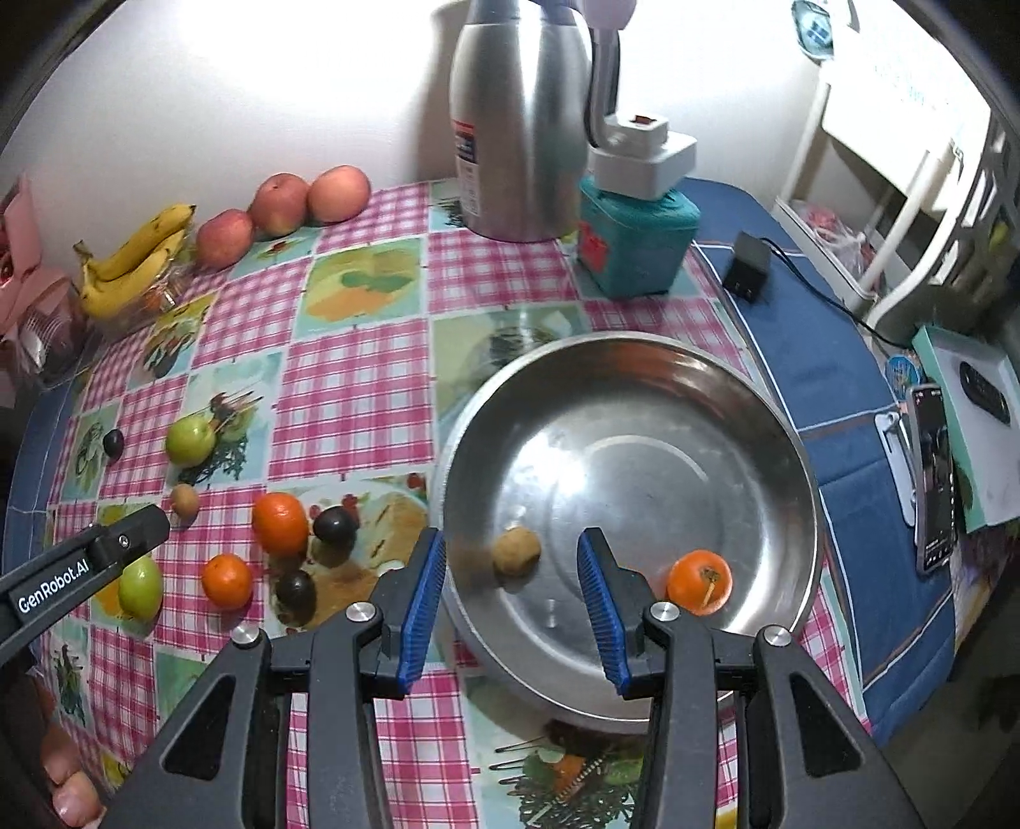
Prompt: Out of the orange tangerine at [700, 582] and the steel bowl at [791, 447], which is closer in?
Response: the orange tangerine

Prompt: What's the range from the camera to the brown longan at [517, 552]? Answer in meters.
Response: 0.194 meters

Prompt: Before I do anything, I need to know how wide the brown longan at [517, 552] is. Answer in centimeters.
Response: 2.7 centimeters

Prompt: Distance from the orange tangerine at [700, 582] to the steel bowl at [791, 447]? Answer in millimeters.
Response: 112 millimeters

